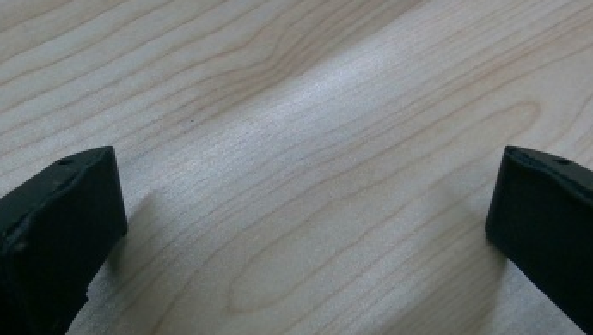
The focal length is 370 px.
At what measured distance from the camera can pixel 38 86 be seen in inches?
4.41

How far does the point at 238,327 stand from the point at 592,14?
15.3cm

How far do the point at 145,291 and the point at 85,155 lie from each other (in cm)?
3.6

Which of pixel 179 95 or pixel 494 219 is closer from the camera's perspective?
pixel 494 219

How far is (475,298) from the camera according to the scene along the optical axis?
92 millimetres

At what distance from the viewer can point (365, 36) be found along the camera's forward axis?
0.124 meters

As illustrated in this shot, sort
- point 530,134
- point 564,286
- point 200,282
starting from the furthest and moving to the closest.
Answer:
point 530,134 > point 200,282 > point 564,286

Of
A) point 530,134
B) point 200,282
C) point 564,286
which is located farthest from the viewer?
point 530,134

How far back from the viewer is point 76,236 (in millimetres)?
67

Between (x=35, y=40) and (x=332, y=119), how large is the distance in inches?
3.98

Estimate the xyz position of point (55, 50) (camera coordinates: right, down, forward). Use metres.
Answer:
(-0.078, -0.038, 0.118)

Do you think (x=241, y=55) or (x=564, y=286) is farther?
(x=241, y=55)

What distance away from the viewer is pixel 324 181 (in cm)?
10.3

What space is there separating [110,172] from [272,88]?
2.15 inches

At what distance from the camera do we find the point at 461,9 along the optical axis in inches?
5.14

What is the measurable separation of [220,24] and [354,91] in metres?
0.051

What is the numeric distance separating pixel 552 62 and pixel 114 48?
14.2 cm

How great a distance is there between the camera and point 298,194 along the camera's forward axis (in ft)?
0.332

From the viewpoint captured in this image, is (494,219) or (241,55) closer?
(494,219)

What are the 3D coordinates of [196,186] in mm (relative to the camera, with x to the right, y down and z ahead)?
(-27, 5, 101)

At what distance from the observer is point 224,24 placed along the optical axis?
0.124 metres

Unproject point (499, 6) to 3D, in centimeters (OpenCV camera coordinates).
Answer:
(7.0, -5.6, 13.2)

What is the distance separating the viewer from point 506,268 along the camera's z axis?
3.76 inches
